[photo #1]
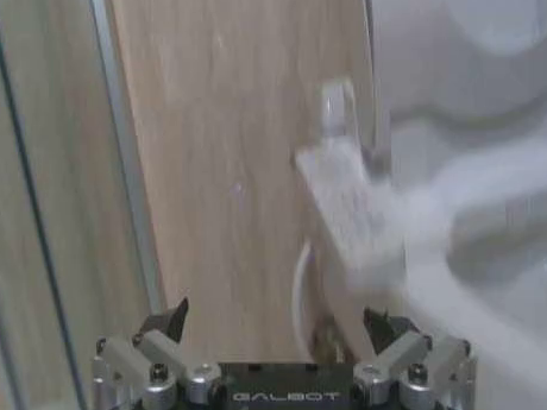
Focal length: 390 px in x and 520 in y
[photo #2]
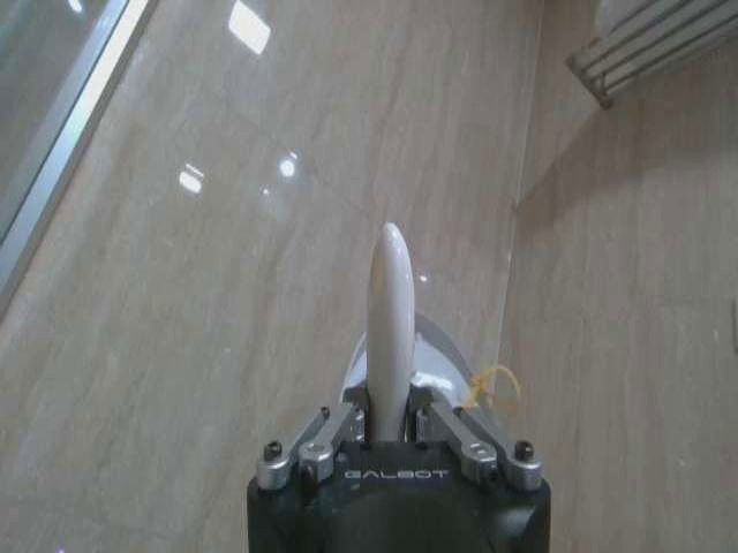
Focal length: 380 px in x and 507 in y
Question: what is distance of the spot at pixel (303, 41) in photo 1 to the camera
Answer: About 79 cm

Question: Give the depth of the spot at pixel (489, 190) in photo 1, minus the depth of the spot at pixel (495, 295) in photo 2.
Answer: -62 cm

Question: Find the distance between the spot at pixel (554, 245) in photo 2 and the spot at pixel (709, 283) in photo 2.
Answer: About 38 cm

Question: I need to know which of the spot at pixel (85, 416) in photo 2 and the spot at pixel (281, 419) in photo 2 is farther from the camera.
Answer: The spot at pixel (281, 419) in photo 2

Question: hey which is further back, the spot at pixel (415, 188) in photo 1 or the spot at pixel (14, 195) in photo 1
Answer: The spot at pixel (415, 188) in photo 1

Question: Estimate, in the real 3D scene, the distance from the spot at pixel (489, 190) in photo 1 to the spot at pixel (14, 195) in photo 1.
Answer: About 59 cm

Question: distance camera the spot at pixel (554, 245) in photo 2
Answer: About 110 cm

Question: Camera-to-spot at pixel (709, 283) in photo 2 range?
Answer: About 76 cm

